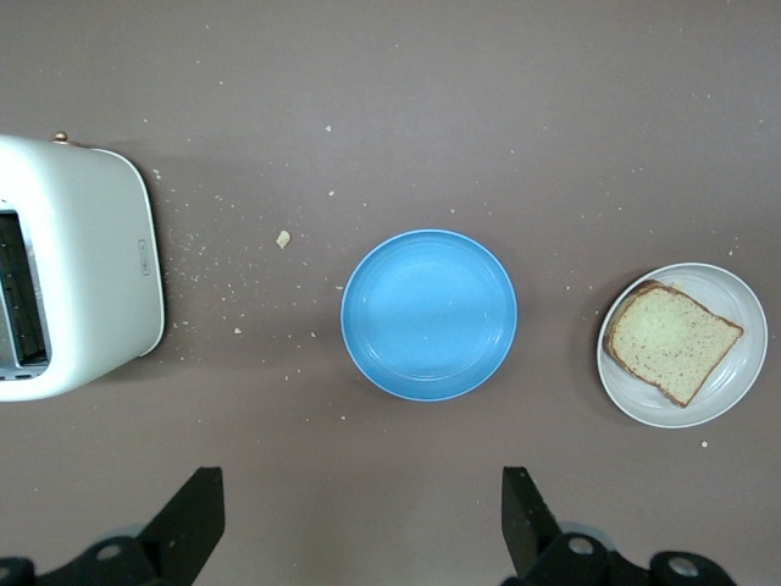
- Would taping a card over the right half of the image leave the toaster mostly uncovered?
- Yes.
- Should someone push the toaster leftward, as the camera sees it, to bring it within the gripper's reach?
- No.
